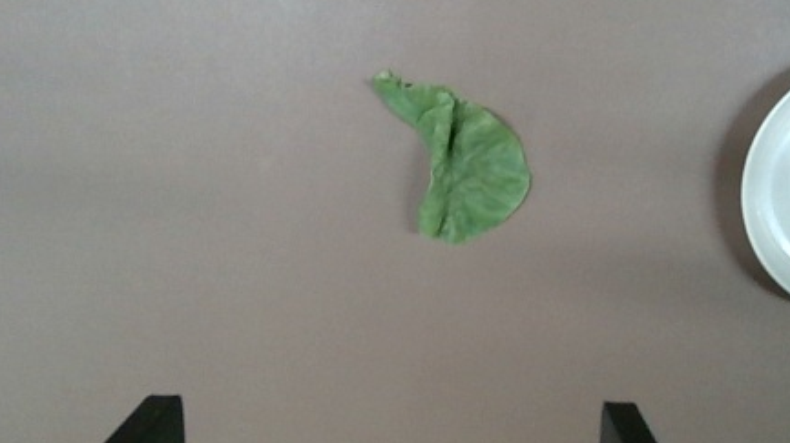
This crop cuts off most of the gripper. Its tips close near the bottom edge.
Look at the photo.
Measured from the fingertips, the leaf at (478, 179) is 15.2 in away.
